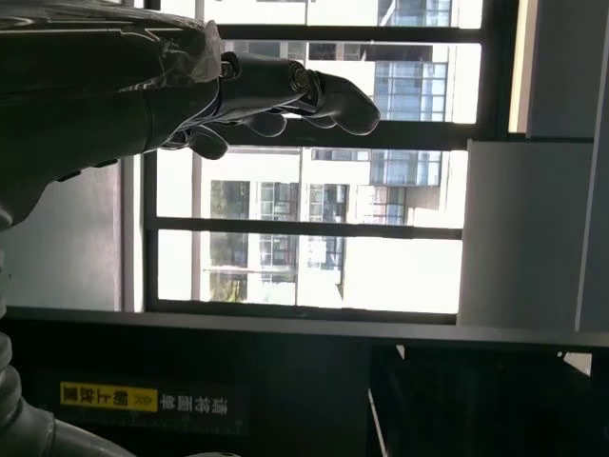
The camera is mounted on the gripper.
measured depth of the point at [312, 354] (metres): 0.34
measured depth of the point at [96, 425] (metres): 0.36
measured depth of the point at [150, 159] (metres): 2.51
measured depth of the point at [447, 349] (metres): 0.34
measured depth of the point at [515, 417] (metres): 0.34
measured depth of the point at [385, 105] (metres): 2.32
